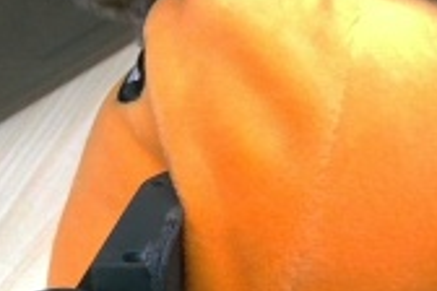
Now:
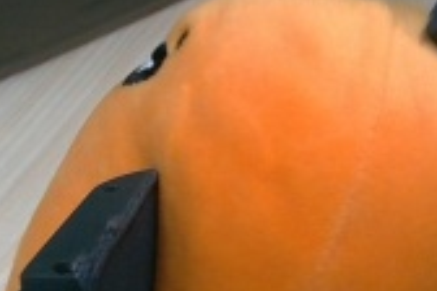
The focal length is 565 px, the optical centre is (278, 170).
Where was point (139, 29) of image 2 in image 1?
[97, 75]
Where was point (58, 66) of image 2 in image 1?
[23, 119]
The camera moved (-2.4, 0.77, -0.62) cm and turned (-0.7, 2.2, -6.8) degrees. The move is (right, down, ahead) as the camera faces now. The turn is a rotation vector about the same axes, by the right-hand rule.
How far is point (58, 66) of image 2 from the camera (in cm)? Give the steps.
Same point in image 1: (23, 119)
Lens distortion: small
Corrected for the turn = (23, 119) rotated by (0.7, -2.2, 6.8) degrees = (5, 79)
Shift in x = 5 - 58 = -53 px
Pixels from centre = 5 - 278 = -273 px
Depth = (focal length · move right - pixels from centre · move ahead) / shift = (565 · (-2.4) - (-273) · (-0.62)) / (-53) = (-1356 - 169.26) / (-53) = -1525.26 / (-53) = 28.8 cm
